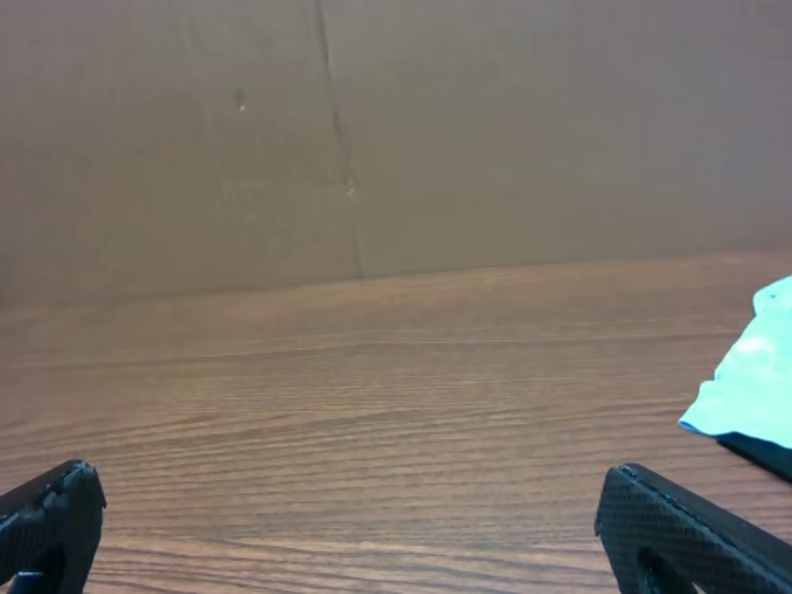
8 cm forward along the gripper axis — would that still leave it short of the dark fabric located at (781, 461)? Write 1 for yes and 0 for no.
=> 1
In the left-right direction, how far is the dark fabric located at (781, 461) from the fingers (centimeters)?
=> right by 24.3 cm
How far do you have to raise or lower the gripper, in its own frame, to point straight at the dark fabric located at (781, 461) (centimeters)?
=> down by 13.9 cm
